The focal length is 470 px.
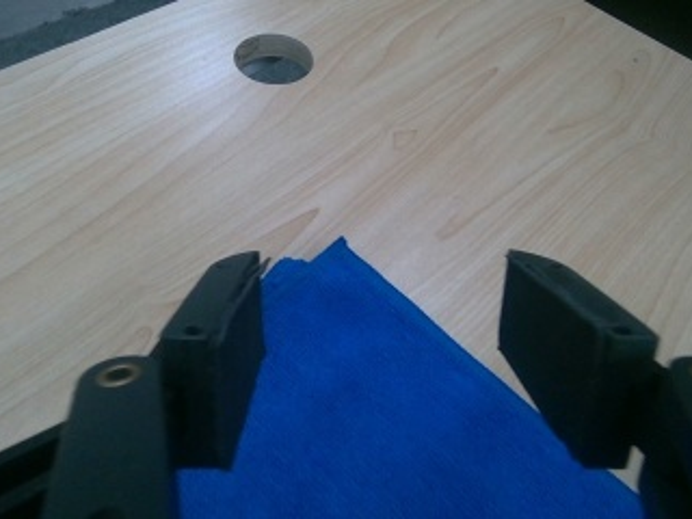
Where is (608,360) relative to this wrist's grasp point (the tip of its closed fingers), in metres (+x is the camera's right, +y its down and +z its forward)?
(0.033, 0.008, -0.043)

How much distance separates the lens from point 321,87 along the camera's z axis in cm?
28.6

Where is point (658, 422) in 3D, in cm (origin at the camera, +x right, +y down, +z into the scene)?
(4.4, 2.3, 6.7)

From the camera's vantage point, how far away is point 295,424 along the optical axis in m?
0.182

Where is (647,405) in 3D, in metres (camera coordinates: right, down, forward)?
(0.045, 0.022, 0.071)

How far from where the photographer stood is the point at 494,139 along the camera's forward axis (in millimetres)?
284

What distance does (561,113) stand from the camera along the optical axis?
1.001 feet

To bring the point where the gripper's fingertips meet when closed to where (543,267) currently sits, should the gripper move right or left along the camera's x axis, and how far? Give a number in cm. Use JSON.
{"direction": "right", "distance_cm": 3.3}

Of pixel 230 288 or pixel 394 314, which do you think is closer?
pixel 230 288

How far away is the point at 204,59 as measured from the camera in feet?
0.937

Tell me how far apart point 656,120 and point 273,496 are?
32.8 cm

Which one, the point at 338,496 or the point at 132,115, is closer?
the point at 338,496

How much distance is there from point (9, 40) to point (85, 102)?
1.127 meters

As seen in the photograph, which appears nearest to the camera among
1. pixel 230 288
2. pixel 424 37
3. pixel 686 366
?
pixel 686 366

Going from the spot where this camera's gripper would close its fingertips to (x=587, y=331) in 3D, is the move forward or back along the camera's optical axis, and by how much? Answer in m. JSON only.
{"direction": "back", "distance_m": 0.039}

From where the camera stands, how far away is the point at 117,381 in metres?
0.068

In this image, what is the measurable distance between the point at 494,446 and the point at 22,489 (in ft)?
0.552

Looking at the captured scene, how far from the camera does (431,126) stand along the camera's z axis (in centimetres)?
28.2

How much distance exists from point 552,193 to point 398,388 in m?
0.150

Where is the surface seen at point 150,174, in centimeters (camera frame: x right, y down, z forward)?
(-10.0, -4.3, 23.6)

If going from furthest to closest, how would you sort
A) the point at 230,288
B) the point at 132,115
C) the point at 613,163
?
the point at 613,163 > the point at 132,115 > the point at 230,288

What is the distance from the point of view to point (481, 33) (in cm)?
34.0

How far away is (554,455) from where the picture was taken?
19.0 centimetres

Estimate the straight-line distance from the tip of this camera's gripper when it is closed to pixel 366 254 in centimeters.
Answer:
11.6

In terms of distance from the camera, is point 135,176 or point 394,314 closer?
point 394,314

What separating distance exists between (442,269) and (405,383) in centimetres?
6.2
